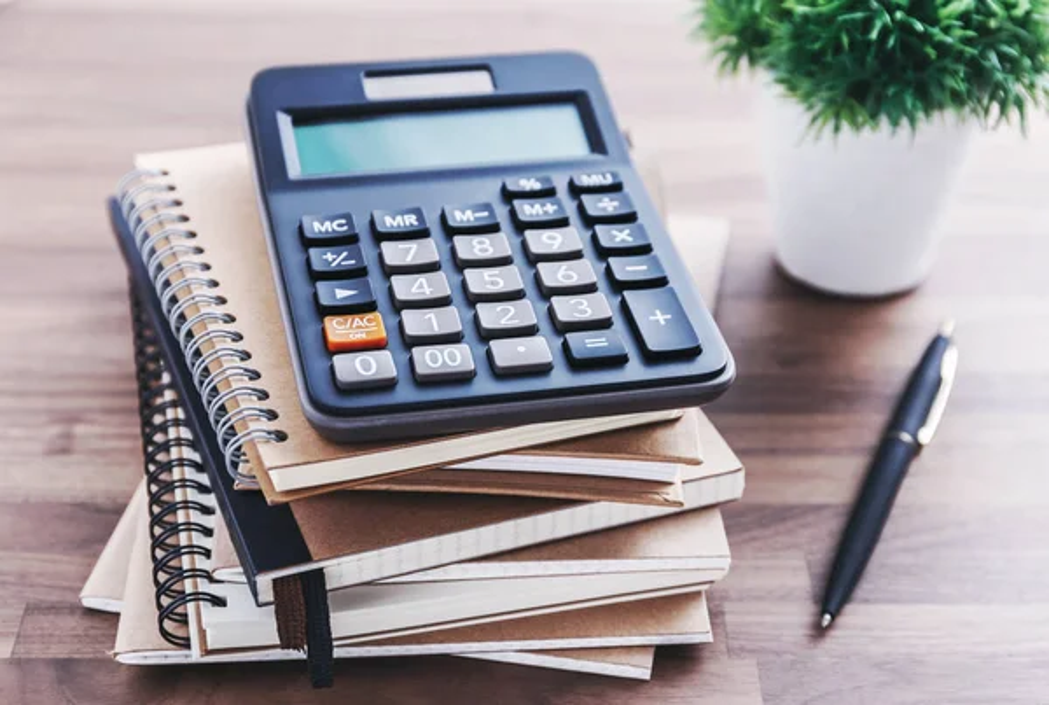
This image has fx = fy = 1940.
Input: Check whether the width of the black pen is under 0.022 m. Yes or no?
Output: Yes
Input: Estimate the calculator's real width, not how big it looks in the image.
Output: 0.137 m
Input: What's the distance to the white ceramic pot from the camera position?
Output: 0.689 m
